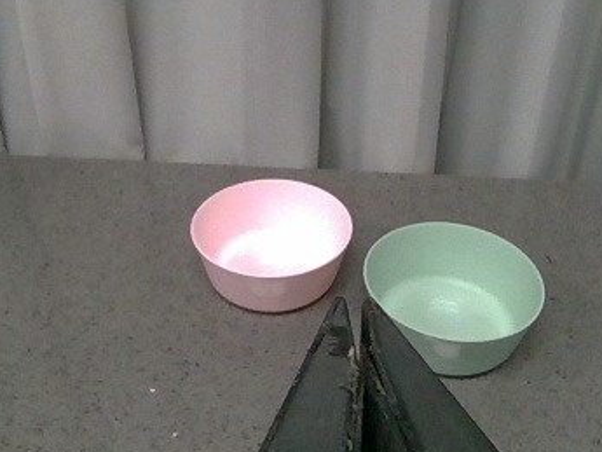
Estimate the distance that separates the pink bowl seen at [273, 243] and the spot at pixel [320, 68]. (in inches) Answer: 6.7
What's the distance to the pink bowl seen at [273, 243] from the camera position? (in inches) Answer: 22.3
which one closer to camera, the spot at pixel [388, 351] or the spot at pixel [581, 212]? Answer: spot at pixel [388, 351]
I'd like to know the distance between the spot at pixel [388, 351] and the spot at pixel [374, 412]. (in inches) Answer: 0.3
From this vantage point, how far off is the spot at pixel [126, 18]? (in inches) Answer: 23.6
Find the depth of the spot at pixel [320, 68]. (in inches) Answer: 24.4
